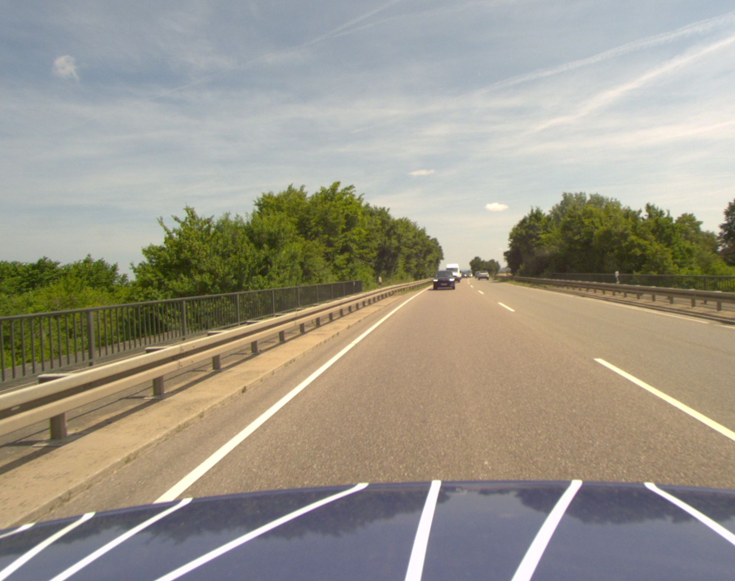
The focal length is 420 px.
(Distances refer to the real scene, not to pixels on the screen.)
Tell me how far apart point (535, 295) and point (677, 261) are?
1315cm

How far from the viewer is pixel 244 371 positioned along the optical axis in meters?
7.56

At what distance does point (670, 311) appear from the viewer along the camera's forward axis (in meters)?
12.5

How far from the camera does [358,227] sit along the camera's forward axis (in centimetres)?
3174

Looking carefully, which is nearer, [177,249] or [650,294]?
[650,294]

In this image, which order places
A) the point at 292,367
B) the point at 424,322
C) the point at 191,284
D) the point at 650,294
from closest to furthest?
1. the point at 292,367
2. the point at 424,322
3. the point at 650,294
4. the point at 191,284

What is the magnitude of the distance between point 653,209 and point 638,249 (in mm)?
6087

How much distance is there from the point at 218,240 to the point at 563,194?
40830mm

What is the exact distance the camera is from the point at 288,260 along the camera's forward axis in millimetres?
23010

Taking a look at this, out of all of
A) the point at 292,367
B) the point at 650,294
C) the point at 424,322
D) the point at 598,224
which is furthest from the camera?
the point at 598,224

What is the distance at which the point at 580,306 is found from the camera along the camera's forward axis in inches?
635

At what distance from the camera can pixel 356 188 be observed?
110 feet

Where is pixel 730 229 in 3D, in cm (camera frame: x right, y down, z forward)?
(5340, -888, 5275)

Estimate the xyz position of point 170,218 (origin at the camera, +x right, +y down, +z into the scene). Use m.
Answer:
(-9.20, -3.49, 21.86)

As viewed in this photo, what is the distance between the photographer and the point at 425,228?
5549 cm

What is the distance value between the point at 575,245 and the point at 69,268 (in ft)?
136

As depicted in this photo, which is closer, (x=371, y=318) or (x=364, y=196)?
(x=371, y=318)

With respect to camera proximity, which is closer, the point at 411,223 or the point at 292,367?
the point at 292,367

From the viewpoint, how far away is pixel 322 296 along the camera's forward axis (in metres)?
20.1

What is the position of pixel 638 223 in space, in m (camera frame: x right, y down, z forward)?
(19.30, -4.74, 26.60)

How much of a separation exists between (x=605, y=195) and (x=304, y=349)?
4508 centimetres

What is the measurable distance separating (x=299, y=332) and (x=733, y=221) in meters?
69.6

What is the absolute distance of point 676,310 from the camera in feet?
41.5
